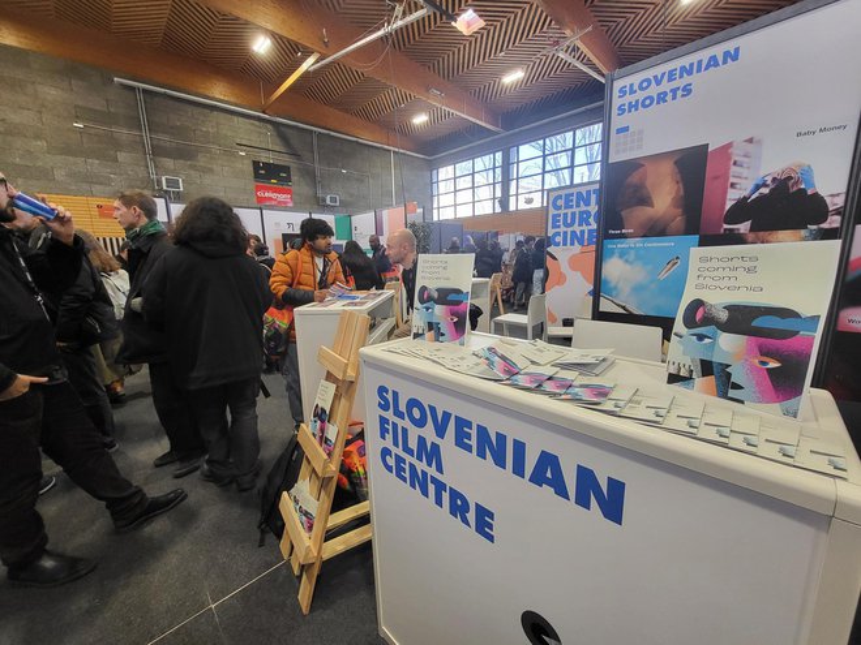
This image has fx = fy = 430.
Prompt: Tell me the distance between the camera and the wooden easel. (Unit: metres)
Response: ~1.50 m

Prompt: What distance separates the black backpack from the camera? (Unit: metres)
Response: ~1.94 m

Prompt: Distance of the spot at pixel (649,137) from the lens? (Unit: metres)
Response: ~1.72 m

